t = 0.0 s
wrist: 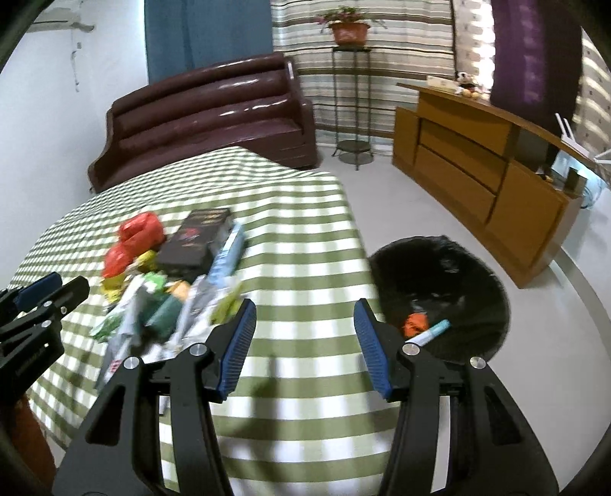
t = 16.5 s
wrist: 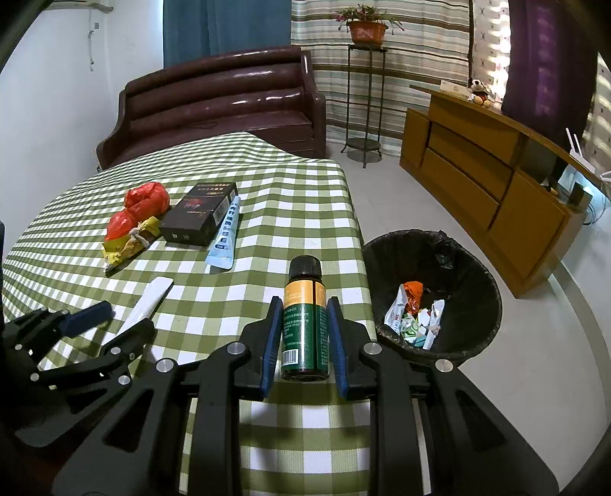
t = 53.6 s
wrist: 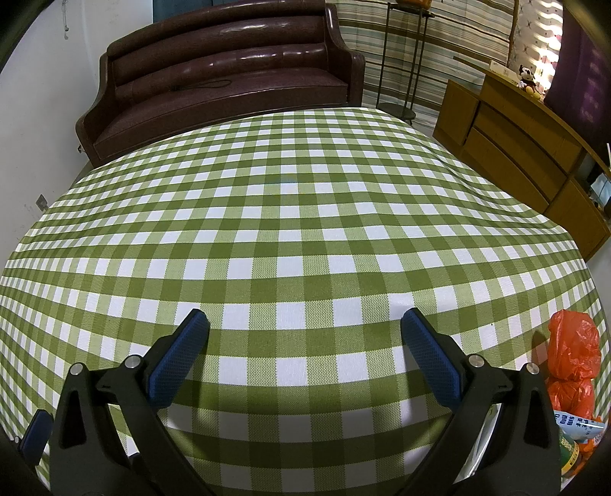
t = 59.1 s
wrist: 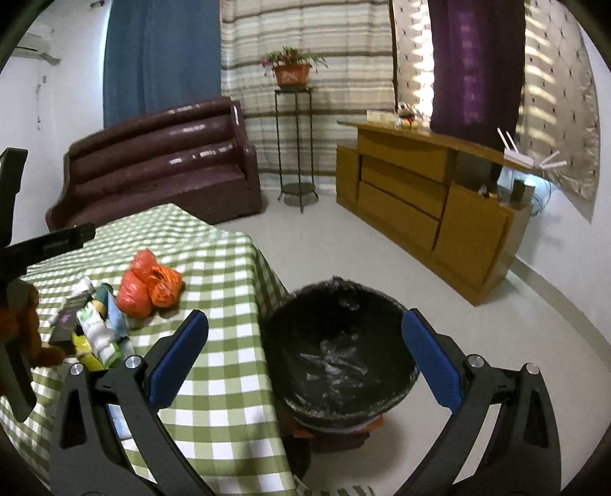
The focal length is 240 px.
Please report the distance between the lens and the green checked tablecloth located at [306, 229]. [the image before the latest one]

7.7 inches

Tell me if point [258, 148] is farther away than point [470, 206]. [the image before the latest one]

Yes

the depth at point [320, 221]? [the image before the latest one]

7.9 inches

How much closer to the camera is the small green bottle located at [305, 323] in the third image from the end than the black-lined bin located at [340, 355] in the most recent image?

10.4 inches

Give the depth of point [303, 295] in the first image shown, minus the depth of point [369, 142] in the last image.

-43.4 inches

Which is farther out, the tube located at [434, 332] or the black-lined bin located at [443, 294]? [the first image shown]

The black-lined bin

